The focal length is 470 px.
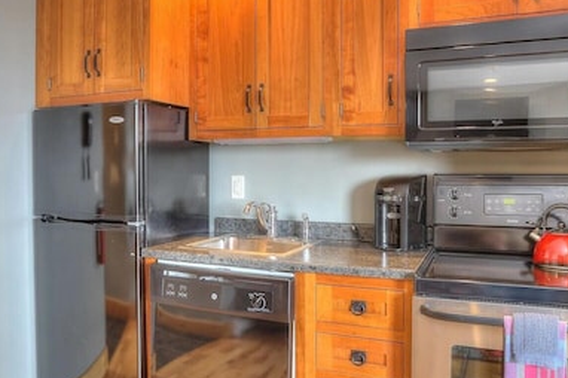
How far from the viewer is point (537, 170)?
2.05 metres

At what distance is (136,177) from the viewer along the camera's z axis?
2.03 m

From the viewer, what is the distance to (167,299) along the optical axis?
1.99 meters

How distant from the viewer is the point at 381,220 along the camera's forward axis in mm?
2032

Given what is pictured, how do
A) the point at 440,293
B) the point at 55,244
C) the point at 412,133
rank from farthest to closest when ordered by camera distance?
the point at 55,244, the point at 412,133, the point at 440,293

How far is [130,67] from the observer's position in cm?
213

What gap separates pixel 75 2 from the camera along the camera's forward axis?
2.25 meters

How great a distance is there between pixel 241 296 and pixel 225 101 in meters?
0.96

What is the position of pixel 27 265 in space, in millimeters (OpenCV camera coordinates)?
(-1286, 382, 2311)

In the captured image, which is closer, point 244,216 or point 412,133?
point 412,133

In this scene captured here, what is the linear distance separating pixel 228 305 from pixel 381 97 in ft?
3.50

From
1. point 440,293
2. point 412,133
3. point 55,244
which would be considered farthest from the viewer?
point 55,244

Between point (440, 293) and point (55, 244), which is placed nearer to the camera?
point (440, 293)

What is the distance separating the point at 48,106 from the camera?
232 cm

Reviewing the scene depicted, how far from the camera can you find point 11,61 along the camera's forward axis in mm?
2199

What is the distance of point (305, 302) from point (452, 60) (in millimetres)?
1083

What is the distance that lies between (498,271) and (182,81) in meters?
1.62

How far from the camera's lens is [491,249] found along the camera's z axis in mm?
1996

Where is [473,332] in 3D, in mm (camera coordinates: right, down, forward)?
(597, 453, 1524)

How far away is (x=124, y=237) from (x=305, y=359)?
3.05 ft

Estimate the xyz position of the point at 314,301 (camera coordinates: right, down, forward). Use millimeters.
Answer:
(110, 416, 1763)

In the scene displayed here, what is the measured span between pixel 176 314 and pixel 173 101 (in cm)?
99

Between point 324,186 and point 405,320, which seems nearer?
point 405,320
